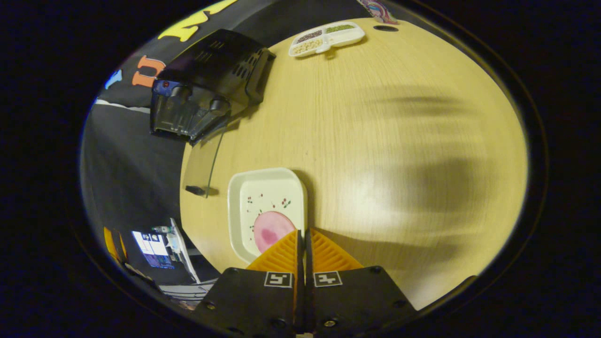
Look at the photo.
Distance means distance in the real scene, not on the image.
How much distance lies between the spot at pixel column 303, row 194 and the spot at pixel column 360, row 252, point to point? No need to be exact. -> 9 cm
Using depth, how far is the spot at pixel column 312, row 141 from the spot at pixel column 240, row 83? No need to be exact. -> 17 cm
What is the depth value of the spot at pixel column 240, row 83? No need to be exact. -> 19 cm
Which has more distance from the camera: the spot at pixel column 272, row 142 or the spot at pixel column 312, row 141? -> The spot at pixel column 272, row 142
Which one is more in the foreground, the spot at pixel column 303, row 194 or the spot at pixel column 244, row 248? -> The spot at pixel column 303, row 194
What's the depth of the spot at pixel column 259, row 249 in this frame? No need to be exact. -> 17 cm
